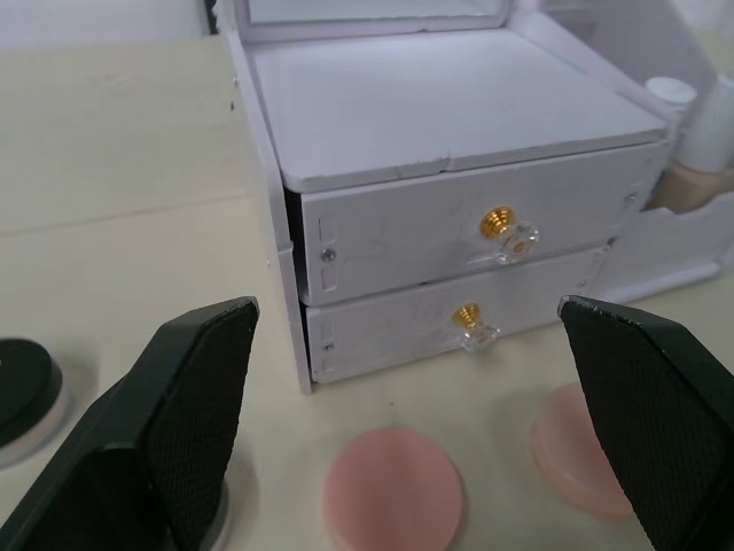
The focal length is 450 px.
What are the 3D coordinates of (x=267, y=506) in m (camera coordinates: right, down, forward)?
(-0.039, 0.094, 0.179)

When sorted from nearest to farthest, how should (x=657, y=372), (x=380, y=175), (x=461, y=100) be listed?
(x=657, y=372), (x=380, y=175), (x=461, y=100)

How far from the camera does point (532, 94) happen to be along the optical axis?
19.8 cm

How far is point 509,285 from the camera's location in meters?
0.207

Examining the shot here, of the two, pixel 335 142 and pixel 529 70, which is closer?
pixel 335 142

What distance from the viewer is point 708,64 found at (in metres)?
0.264

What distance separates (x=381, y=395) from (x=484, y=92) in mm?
148

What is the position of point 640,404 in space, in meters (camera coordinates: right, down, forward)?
(0.045, 0.021, 0.072)

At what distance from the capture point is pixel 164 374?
0.207 ft

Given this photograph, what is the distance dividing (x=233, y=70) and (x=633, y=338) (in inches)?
7.78

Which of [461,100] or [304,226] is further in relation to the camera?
[461,100]

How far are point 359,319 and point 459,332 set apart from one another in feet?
0.189

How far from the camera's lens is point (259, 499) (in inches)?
7.13

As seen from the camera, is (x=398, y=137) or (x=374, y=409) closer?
(x=398, y=137)

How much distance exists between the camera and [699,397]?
0.199 ft

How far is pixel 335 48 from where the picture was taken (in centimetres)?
23.6

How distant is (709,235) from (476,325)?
0.528 feet

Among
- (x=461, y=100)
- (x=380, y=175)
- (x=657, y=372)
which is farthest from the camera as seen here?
(x=461, y=100)

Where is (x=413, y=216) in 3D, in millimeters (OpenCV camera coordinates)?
(17, -20, 159)

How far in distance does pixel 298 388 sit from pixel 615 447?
0.539 ft

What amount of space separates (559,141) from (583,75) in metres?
0.078

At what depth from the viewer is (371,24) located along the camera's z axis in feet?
0.787

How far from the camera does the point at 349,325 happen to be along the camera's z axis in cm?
18.7
